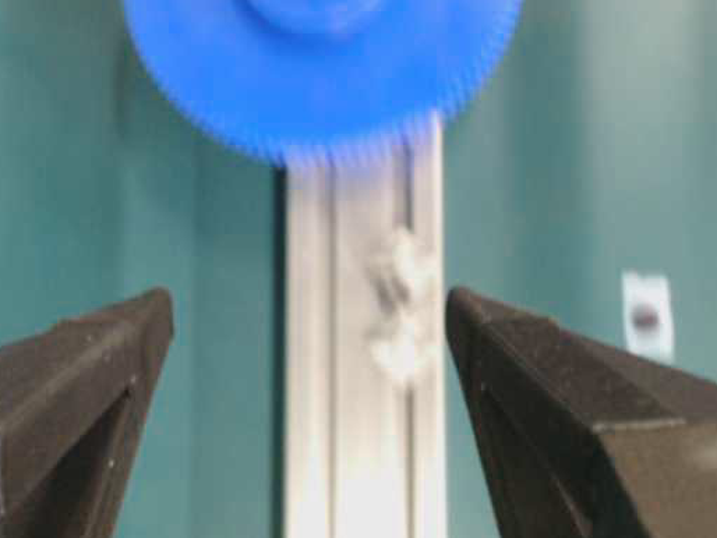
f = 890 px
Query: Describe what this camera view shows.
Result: Two dark gripper fingers reach in from the lower left and lower right over a teal surface. A pale grooved strip runs up the middle, with a blue disc with a ridged edge over its upper end. A small white piece with a dark round spot sits on the right, and the picture is somewhat blurry.
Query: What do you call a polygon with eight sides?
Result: An octagon.
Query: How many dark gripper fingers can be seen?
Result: Two.
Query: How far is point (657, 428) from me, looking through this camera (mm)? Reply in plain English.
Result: In this image, the depth of point (657, 428) is roughly 95 mm.
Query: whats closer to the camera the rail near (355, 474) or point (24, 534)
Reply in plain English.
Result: Of the rail near (355, 474) and point (24, 534), the camera is closer to point (24, 534).
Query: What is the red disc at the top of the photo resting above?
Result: The disc is blue, and it's above a pale strip.
